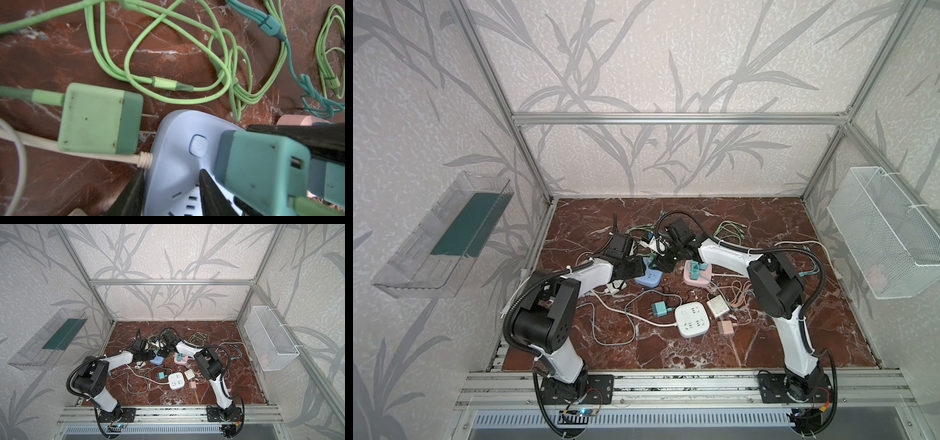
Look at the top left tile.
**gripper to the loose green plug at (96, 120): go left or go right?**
left

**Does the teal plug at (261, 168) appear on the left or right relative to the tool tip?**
right

